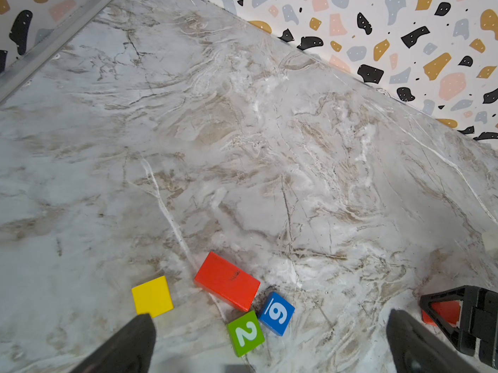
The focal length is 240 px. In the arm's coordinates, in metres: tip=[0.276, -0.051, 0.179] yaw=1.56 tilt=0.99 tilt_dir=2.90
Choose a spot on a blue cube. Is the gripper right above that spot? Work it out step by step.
Blue cube: at (275, 317)
Going straight down, the gripper lands at: (212, 329)
Gap right in the image: about 0.061 m
Gap up in the image: about 0.010 m
Image right, in the arm's axes = (cos(yaw), sin(yaw)) = (cos(1.56), sin(1.56)) = (0.011, 1.000)
Image up, in the arm's axes = (-sin(yaw), cos(yaw)) = (-1.000, 0.011)
Move = gap right * image right + gap up * image up = 0.061 * (0.011, 1.000) + 0.010 * (-1.000, 0.011) = (-0.009, 0.061) m
Goal = tip + move = (0.276, -0.051) + (-0.009, 0.061) = (0.267, 0.010) m
Length of the move = sqrt((-0.009)^2 + 0.061^2) = 0.062 m
Lined up (within 0.02 m)? 0.062 >= 0.02, so no
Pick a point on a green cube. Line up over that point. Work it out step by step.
Green cube: at (244, 330)
Going straight down, the gripper lands at: (212, 329)
Gap right in the image: about 0.029 m
Gap up in the image: about -0.001 m
Image right, in the arm's axes = (cos(yaw), sin(yaw)) = (cos(1.56), sin(1.56)) = (0.011, 1.000)
Image up, in the arm's axes = (-sin(yaw), cos(yaw)) = (-1.000, 0.011)
Move = gap right * image right + gap up * image up = 0.029 * (0.011, 1.000) + (-0.001) * (-1.000, 0.011) = (0.001, 0.029) m
Goal = tip + move = (0.276, -0.051) + (0.001, 0.029) = (0.277, -0.022) m
Length of the move = sqrt(0.001^2 + 0.029^2) = 0.029 m
Lined up before the move (within 0.02 m)? 0.029 >= 0.02, so no
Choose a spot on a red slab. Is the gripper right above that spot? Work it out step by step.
Red slab: at (221, 277)
Going straight down, the gripper lands at: (212, 329)
Gap right in the image: about 0.000 m
Gap up in the image: about 0.043 m
Image right, in the arm's axes = (cos(yaw), sin(yaw)) = (cos(1.56), sin(1.56)) = (0.011, 1.000)
Image up, in the arm's axes = (-sin(yaw), cos(yaw)) = (-1.000, 0.011)
Move = gap right * image right + gap up * image up = 0.000 * (0.011, 1.000) + 0.043 * (-1.000, 0.011) = (-0.043, 0.000) m
Goal = tip + move = (0.276, -0.051) + (-0.043, 0.000) = (0.233, -0.051) m
Length of the move = sqrt((-0.043)^2 + 0.000^2) = 0.043 m
Lined up (within 0.02 m)? 0.043 >= 0.02, so no
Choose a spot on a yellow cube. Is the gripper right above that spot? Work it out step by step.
Yellow cube: at (153, 301)
Going straight down, the gripper lands at: (212, 329)
Gap right in the image: about -0.059 m
Gap up in the image: about 0.022 m
Image right, in the arm's axes = (cos(yaw), sin(yaw)) = (cos(1.56), sin(1.56)) = (0.011, 1.000)
Image up, in the arm's axes = (-sin(yaw), cos(yaw)) = (-1.000, 0.011)
Move = gap right * image right + gap up * image up = -0.059 * (0.011, 1.000) + 0.022 * (-1.000, 0.011) = (-0.023, -0.059) m
Goal = tip + move = (0.276, -0.051) + (-0.023, -0.059) = (0.253, -0.110) m
Length of the move = sqrt((-0.023)^2 + (-0.059)^2) = 0.063 m
Lined up (within 0.02 m)? 0.063 >= 0.02, so no
